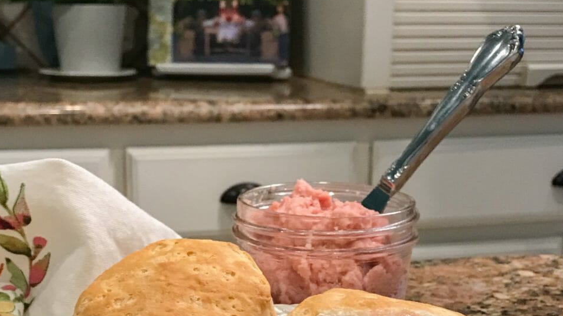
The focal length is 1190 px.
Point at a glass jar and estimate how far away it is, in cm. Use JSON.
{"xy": [326, 242], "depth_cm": 54.2}
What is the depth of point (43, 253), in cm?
58.4
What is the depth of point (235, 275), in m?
0.474
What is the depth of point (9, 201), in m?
0.577
